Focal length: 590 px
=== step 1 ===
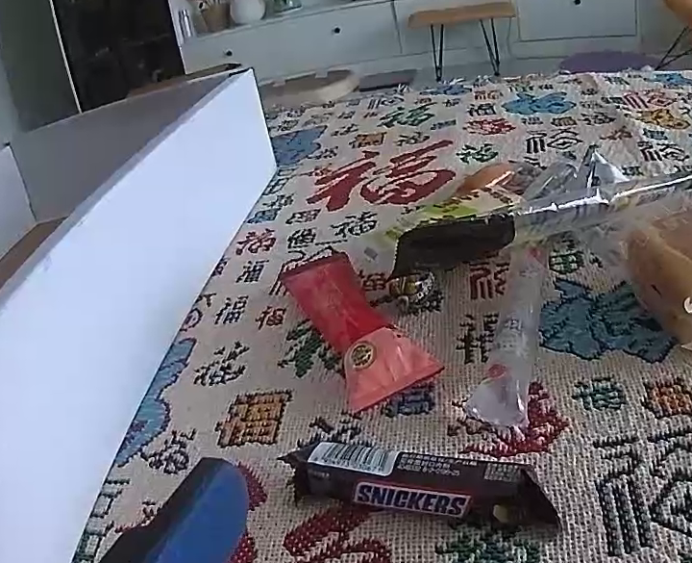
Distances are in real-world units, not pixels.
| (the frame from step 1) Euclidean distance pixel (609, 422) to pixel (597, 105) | 41 centimetres |
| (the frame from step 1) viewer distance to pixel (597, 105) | 53 centimetres |
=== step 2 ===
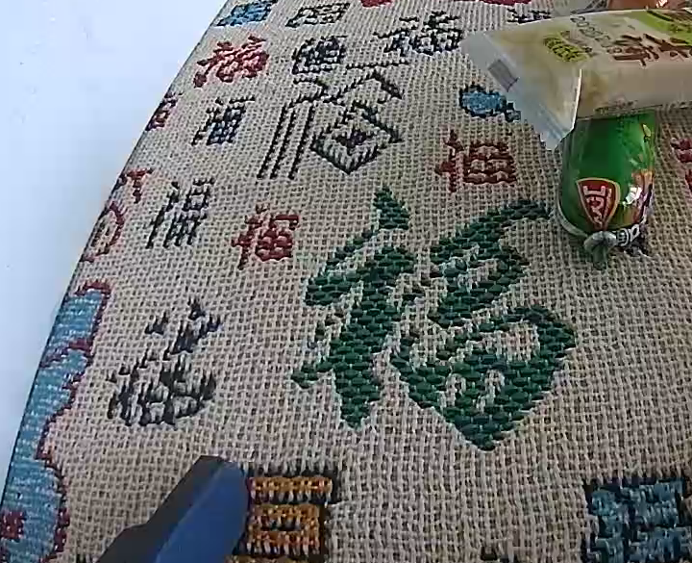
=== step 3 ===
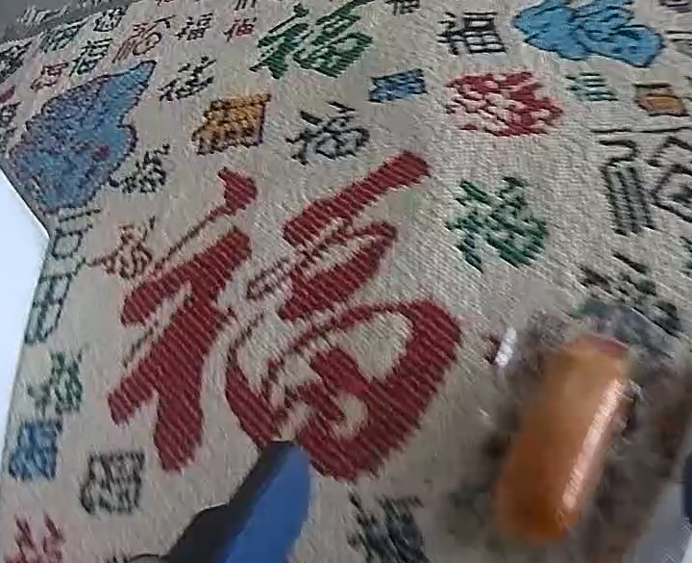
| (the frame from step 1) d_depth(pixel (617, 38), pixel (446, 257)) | 219 centimetres |
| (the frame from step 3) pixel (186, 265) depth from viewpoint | 21 centimetres |
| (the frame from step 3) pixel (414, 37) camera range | 27 centimetres |
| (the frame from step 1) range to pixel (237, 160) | 46 centimetres |
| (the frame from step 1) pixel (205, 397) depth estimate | 30 centimetres |
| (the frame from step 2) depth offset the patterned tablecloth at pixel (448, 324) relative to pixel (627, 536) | 4 centimetres |
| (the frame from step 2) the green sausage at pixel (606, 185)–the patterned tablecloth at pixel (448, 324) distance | 5 centimetres |
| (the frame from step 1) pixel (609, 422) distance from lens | 22 centimetres |
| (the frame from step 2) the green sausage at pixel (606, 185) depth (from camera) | 12 centimetres |
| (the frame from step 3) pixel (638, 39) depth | 25 centimetres |
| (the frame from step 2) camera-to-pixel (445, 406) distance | 12 centimetres |
